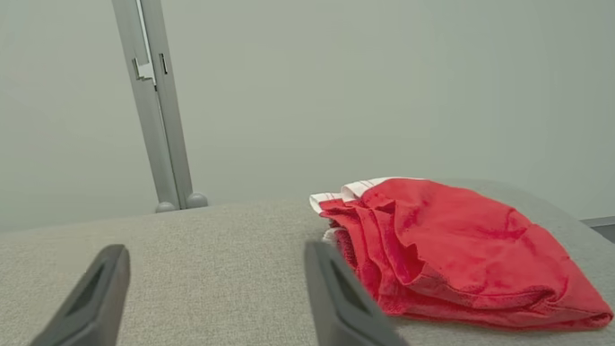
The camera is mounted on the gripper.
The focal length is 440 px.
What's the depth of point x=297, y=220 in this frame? Approximately 44.3 cm.
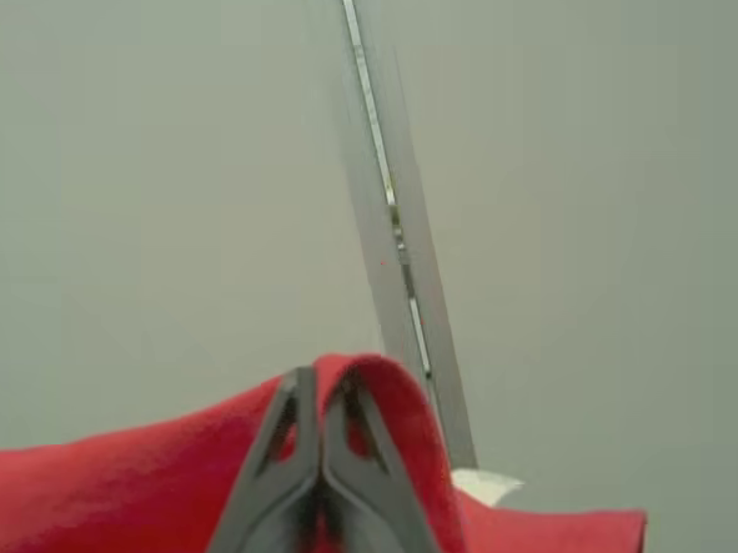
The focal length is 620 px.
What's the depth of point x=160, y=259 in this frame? Approximately 71.0 cm.
